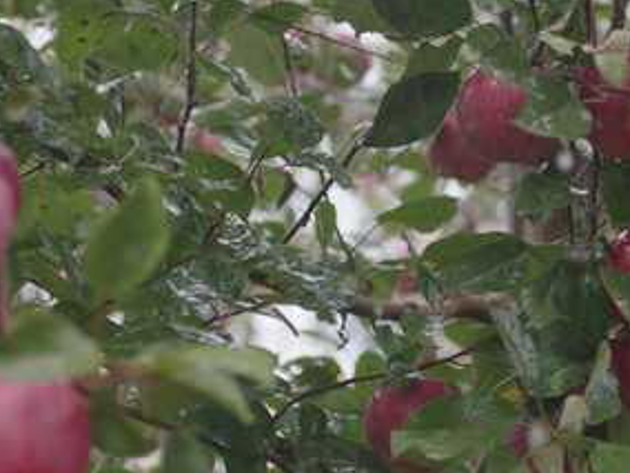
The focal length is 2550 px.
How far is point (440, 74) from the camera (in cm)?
188.0
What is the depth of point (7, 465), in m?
1.28
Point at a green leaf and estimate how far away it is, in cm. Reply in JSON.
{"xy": [129, 243], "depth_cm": 133.7}
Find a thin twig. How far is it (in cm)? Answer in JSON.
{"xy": [189, 61], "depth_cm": 212.5}
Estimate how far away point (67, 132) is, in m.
1.91
